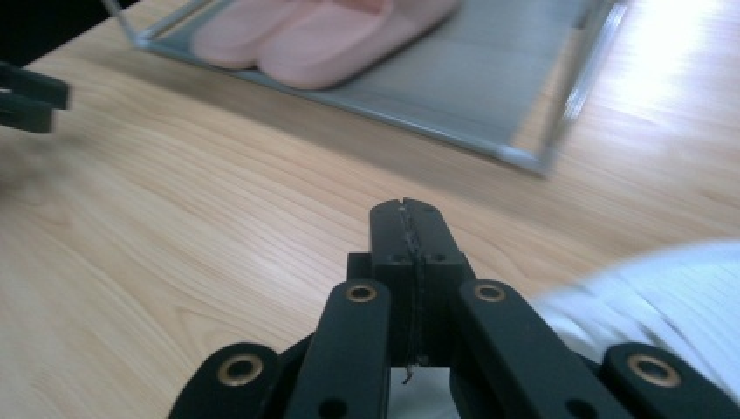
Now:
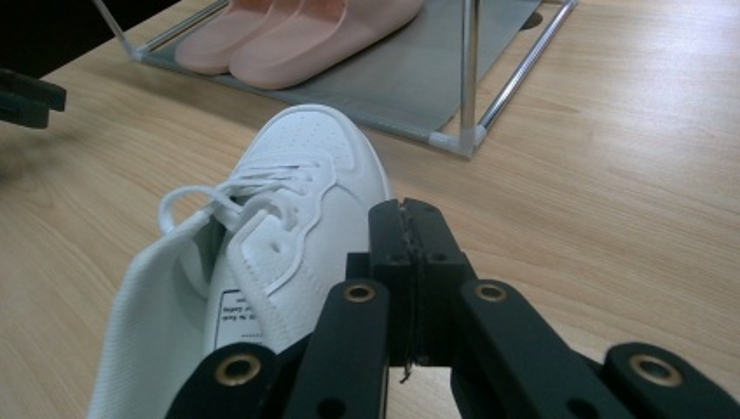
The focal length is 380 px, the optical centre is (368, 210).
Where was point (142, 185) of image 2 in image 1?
[171, 200]
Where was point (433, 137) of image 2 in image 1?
[503, 151]
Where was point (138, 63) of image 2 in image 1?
[141, 51]
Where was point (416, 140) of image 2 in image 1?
[484, 154]
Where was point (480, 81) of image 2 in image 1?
[539, 85]
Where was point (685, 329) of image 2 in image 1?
out of view
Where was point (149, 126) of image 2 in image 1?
[168, 128]
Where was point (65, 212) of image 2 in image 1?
[84, 231]
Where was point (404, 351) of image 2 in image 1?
on the gripper
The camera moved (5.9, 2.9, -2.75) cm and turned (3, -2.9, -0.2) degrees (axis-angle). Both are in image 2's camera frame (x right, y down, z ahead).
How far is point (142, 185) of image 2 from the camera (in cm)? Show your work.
Same point in image 1: (171, 200)
Lens distortion: small
With the camera's turn undone = (171, 200) rotated by (-3, 2.9, 0.2) degrees = (195, 219)
Shift in x = 195 - 142 = 53 px
Pixels from centre = 195 - 368 = -173 px
Depth = (focal length · move right - pixels from centre · move ahead) / shift = (380 · 5.9 - (-173) · (-2.75)) / 53 = (2242 - 475.75) / 53 = 1766.25 / 53 = 33.3 cm
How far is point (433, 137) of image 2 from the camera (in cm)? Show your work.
Same point in image 1: (503, 151)
Lens distortion: small
With the camera's turn undone = (503, 151) rotated by (-3, 2.9, 0.2) degrees = (524, 171)
Shift in x = 524 - 433 = 91 px
Pixels from centre = 524 - 368 = 156 px
Depth = (focal length · move right - pixels from centre · move ahead) / shift = (380 · 5.9 - 156 · (-2.75)) / 91 = (2242 - (-429)) / 91 = 2671 / 91 = 29.4 cm
